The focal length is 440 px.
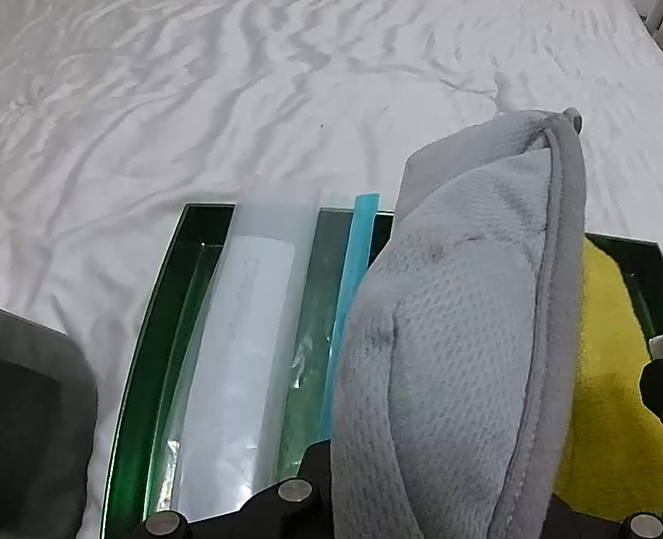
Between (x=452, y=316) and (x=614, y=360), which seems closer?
(x=452, y=316)

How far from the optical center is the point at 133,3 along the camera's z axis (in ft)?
1.883

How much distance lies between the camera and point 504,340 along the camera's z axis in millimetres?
71

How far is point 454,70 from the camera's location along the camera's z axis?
40.8 cm

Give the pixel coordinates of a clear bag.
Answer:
[249, 345]

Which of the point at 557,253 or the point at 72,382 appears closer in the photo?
the point at 557,253

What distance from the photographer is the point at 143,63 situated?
40.6 centimetres

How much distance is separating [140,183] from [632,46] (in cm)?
78.5

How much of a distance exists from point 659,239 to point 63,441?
0.406 m

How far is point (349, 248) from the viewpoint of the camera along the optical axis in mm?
214

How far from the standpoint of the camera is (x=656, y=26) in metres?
1.168

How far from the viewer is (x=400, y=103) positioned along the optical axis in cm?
35.4

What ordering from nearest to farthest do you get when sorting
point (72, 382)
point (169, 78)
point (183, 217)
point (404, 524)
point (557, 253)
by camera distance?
1. point (404, 524)
2. point (557, 253)
3. point (72, 382)
4. point (183, 217)
5. point (169, 78)

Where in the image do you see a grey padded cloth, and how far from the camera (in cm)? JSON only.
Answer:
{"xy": [455, 357], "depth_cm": 6.9}

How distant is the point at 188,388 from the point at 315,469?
0.090 meters

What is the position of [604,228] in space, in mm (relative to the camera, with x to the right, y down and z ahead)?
(192, -32, 266)

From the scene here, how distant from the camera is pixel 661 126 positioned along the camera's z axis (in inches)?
15.22

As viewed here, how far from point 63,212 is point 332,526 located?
282 mm

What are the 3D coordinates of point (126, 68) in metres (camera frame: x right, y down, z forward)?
(-0.230, -0.218, 0.401)
